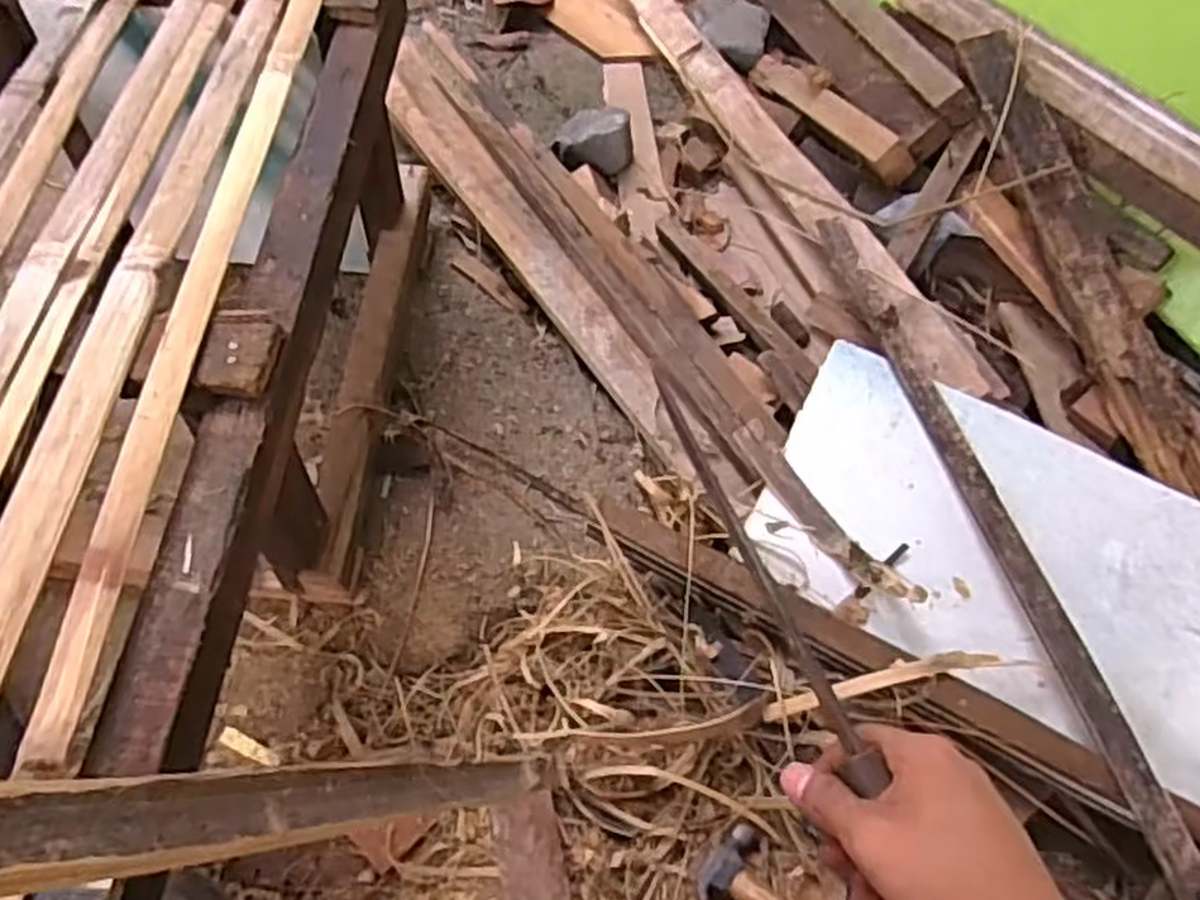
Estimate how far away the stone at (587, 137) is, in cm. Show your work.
Edges: (552, 145), (632, 145)
Actual span: about 10.8 cm
Span in the image = 632 - 552 = 80 px
Focal length: about 890 px
Distance from the camera = focal length * actual span / span in the image = 890 * 10.8 / 80 = 120.2 cm
